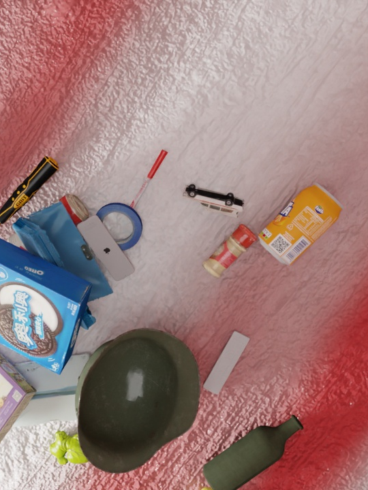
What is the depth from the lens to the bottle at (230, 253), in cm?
115.5
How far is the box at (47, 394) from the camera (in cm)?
125.6
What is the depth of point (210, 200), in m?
1.13
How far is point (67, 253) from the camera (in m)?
1.11
